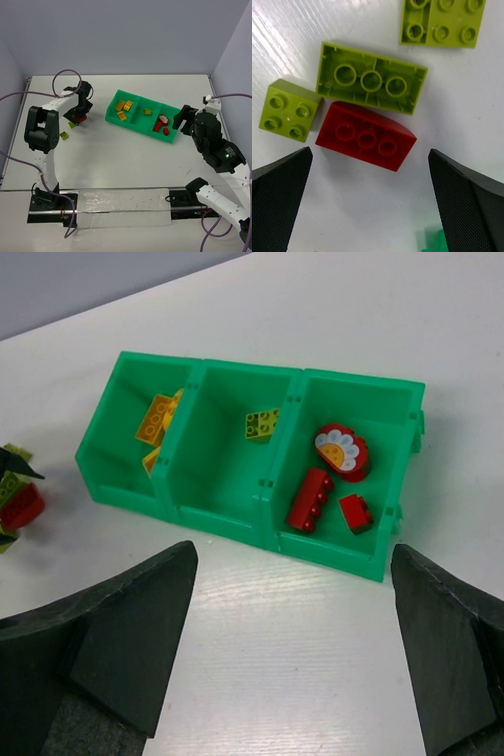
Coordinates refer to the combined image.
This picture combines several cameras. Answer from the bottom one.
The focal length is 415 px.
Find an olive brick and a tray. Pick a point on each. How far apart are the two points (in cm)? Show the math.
Olive brick: at (262, 425), depth ≈ 46.5 cm
Tray: at (256, 527), depth ≈ 40.1 cm
Difference across the image ≈ 11.0 cm
Depth difference = 46.5 - 40.1 = 6.4 cm
Straight-line distance = √(difference across the image² + depth difference²) = √(11.0² + 6.4²) = 12.7 cm
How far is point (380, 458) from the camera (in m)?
0.434
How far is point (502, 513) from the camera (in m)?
0.390
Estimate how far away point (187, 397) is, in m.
0.438
